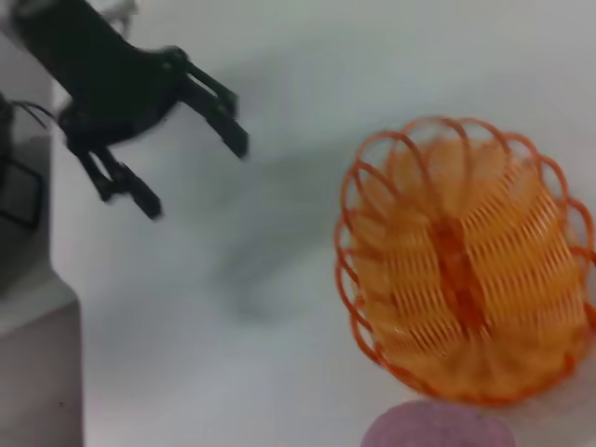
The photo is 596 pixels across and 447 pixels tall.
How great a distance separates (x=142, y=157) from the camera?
48.4 cm

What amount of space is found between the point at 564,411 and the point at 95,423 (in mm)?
261

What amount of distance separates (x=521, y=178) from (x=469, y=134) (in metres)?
0.073

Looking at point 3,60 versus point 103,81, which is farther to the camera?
point 3,60

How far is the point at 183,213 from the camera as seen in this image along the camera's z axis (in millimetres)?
429

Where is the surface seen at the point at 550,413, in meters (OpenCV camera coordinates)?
(0.119, 0.091, 0.274)

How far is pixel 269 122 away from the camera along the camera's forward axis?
46.4 cm

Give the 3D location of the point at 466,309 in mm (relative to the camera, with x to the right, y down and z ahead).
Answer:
(88, 46, 307)

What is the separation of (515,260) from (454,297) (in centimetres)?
3.8

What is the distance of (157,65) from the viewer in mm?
349

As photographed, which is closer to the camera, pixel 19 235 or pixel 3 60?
pixel 3 60

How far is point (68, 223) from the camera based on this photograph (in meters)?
0.459

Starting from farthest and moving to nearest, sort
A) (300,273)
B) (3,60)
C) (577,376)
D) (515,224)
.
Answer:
(3,60) → (300,273) → (515,224) → (577,376)

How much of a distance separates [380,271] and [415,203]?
0.055m

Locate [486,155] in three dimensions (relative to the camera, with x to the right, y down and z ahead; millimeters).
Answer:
(109, -42, 339)

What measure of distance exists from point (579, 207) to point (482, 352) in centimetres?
8.7

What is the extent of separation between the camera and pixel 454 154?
13.72 inches

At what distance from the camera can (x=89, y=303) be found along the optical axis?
402 millimetres

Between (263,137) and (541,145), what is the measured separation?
20.7 cm

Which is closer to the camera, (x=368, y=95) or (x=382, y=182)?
(x=382, y=182)

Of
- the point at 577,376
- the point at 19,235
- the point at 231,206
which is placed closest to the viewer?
the point at 577,376

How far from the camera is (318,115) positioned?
0.452 m

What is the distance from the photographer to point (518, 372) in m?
0.266
